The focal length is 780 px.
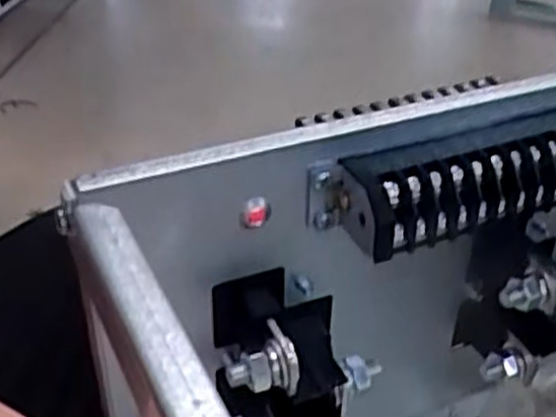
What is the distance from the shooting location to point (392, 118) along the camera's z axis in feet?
0.82

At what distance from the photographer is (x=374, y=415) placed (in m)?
0.35

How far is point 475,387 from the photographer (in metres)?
0.36

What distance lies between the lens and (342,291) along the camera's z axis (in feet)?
0.94

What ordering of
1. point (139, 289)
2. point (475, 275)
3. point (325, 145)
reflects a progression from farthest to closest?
point (475, 275) > point (325, 145) > point (139, 289)

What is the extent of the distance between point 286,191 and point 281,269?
3.0 cm

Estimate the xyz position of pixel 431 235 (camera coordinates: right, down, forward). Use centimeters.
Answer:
(5.0, 0.9, 25.2)

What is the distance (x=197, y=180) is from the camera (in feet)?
0.75

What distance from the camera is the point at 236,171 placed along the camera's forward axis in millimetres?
235

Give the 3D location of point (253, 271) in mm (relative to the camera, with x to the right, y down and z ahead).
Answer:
(-9, 22, 268)

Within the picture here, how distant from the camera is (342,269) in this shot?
0.28 metres

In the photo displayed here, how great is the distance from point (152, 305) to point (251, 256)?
0.09 meters

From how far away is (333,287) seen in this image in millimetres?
284

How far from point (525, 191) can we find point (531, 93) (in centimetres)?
3.6

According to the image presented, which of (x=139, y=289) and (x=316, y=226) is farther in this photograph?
(x=316, y=226)

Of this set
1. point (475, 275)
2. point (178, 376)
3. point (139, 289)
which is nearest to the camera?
point (178, 376)

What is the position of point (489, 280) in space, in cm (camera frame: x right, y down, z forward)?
(8.7, 3.0, 32.0)

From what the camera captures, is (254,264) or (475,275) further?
(475,275)

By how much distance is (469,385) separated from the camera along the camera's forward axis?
364 mm

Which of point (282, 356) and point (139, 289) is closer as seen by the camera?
point (139, 289)

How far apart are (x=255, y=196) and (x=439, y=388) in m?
0.17

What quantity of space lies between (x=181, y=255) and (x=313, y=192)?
0.05m

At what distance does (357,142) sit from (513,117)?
68mm
